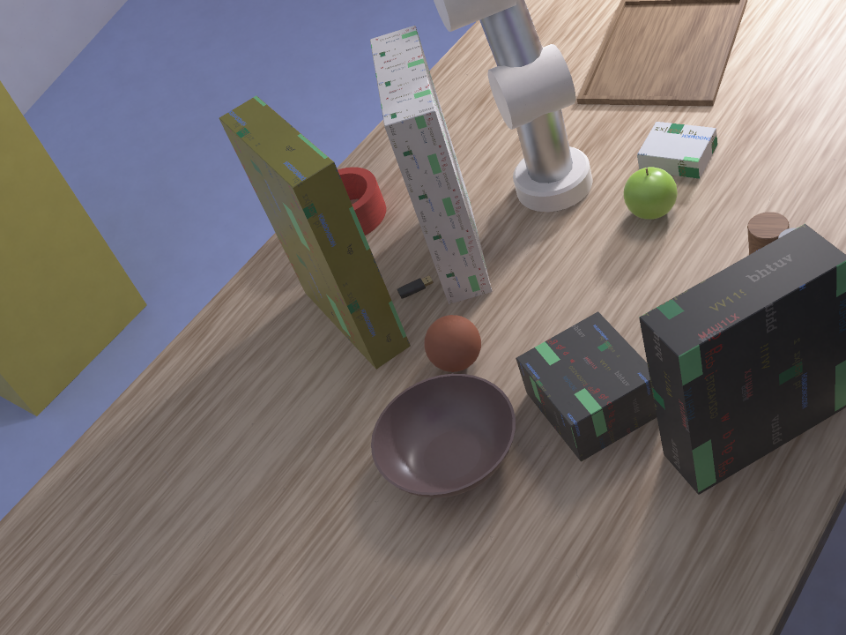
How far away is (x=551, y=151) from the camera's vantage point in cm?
135.2

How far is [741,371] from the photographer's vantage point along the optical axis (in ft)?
3.158

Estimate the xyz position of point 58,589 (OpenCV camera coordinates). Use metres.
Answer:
(-0.410, 0.306, 1.193)

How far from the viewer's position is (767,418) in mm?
1028

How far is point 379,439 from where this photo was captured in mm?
1166

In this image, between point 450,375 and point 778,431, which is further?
point 450,375

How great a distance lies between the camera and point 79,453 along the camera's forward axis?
1330 millimetres

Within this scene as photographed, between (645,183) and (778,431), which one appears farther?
(645,183)

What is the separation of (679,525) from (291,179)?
0.523 metres

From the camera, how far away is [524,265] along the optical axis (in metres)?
1.346

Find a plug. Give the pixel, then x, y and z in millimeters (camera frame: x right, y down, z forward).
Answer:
(414, 287), at (-11, -39, 1360)

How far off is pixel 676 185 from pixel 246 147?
0.532 meters

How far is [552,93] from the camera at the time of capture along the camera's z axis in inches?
50.61

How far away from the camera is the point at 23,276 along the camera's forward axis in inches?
92.21

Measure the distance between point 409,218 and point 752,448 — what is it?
60.6cm

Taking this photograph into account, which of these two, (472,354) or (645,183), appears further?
(645,183)

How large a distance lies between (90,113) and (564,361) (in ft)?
8.691

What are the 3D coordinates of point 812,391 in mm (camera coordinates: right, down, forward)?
(380, 72, 1035)
